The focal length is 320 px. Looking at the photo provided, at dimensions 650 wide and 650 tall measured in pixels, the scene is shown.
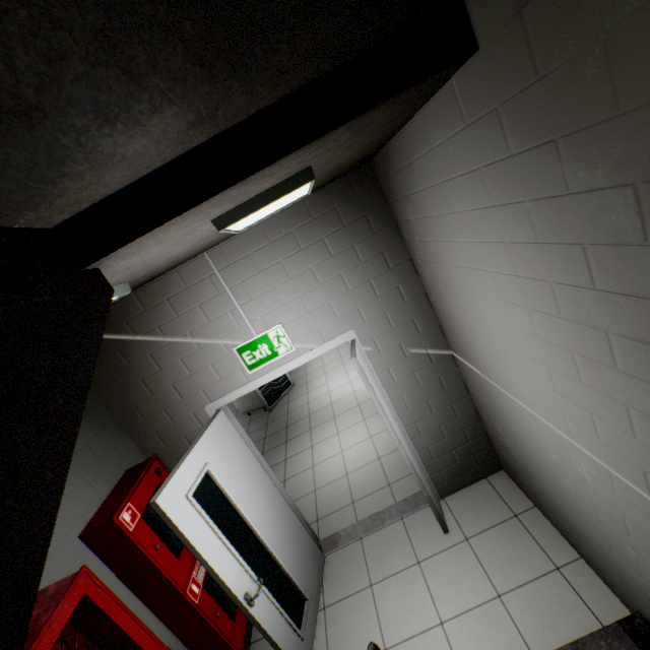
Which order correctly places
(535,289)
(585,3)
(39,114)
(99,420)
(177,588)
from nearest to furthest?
(39,114) < (585,3) < (535,289) < (177,588) < (99,420)

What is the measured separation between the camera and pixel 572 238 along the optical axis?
1.07m

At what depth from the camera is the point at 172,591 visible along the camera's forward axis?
7.69ft

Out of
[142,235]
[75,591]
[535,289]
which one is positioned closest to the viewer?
[142,235]

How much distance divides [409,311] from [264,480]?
212 cm

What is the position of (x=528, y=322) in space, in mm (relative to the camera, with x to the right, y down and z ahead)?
(983, -12, 1569)

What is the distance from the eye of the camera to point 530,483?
280cm

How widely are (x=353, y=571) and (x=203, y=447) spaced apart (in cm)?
207

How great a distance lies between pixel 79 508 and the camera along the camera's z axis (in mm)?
2258

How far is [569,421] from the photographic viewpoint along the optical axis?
1674 mm

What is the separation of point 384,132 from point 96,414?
305 cm

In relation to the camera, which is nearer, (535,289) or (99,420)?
(535,289)

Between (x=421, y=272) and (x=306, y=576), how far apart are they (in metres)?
3.05

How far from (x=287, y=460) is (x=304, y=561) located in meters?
2.32

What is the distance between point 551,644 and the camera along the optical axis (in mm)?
2188

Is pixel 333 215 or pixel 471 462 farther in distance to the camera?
pixel 471 462

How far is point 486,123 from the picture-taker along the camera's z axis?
118 centimetres

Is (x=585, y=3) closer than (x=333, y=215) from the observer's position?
Yes

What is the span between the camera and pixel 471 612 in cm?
254

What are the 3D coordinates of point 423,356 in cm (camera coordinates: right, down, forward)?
(92, 30, 306)

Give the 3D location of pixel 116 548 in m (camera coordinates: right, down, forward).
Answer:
(-1.42, 1.52, 2.21)

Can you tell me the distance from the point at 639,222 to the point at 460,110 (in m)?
0.78

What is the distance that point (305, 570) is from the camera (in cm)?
314
